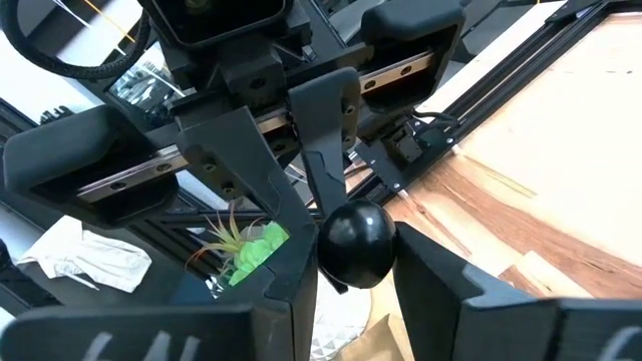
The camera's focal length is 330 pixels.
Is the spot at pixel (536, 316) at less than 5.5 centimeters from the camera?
Yes.
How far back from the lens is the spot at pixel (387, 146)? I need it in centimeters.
52
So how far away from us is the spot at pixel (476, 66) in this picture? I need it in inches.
25
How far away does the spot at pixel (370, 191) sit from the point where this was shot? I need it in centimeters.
55
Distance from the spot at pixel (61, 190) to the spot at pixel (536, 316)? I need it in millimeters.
156
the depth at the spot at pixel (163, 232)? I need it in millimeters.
454
